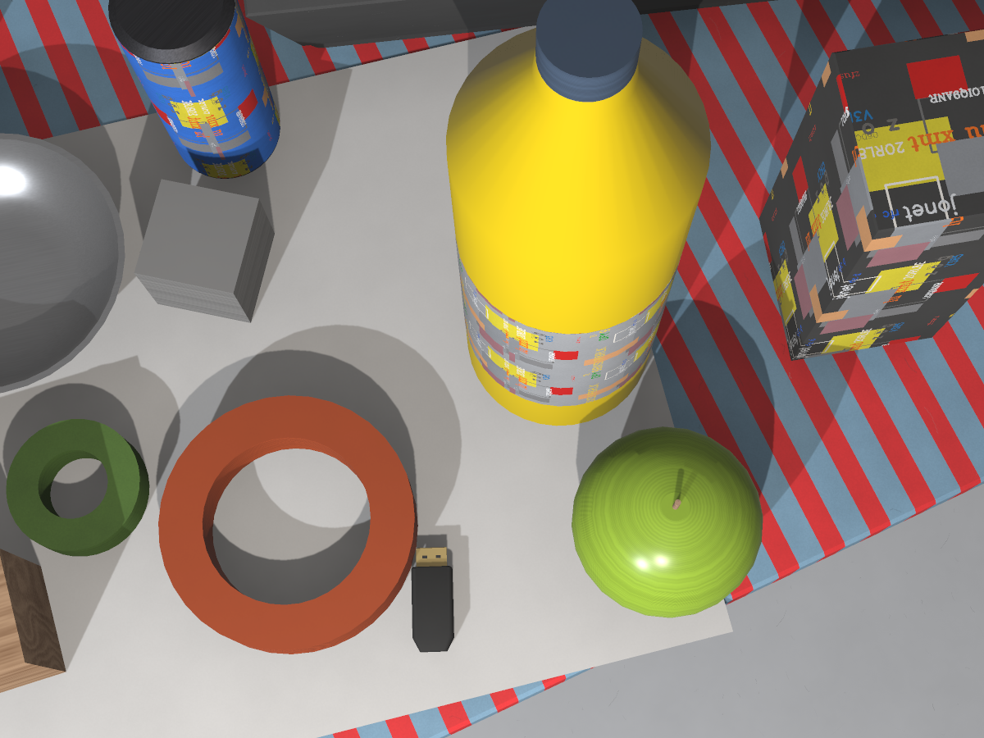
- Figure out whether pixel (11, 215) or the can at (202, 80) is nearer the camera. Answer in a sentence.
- Checking the can at (202, 80) against pixel (11, 215), the one with less depth is the can at (202, 80).
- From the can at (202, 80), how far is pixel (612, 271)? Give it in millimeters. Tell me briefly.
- From the can at (202, 80) to pixel (612, 271) it is 237 mm.
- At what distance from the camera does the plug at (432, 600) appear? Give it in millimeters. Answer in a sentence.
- The estimated depth of the plug at (432, 600) from the camera is 684 mm.
